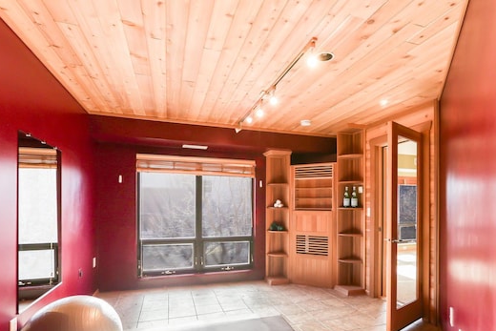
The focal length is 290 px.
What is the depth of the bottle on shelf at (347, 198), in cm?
457.8
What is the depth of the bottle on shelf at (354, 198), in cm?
451.6
